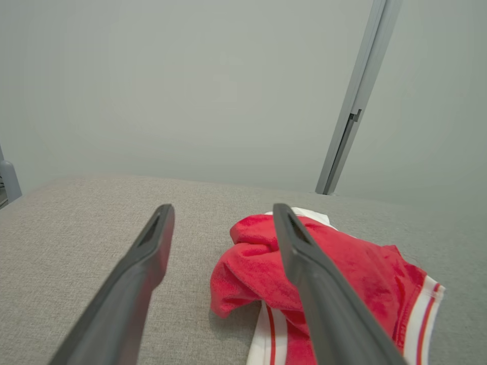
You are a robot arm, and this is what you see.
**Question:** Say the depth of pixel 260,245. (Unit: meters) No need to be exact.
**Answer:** 0.21 meters

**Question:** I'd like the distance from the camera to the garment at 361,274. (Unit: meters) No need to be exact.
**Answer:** 0.20 meters

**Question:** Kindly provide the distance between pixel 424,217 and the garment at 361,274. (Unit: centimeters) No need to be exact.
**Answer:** 34 centimeters

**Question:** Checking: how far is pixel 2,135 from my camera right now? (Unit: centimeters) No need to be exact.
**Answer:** 63 centimeters

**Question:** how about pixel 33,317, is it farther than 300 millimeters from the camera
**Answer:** no

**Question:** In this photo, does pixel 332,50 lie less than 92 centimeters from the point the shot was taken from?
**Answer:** yes

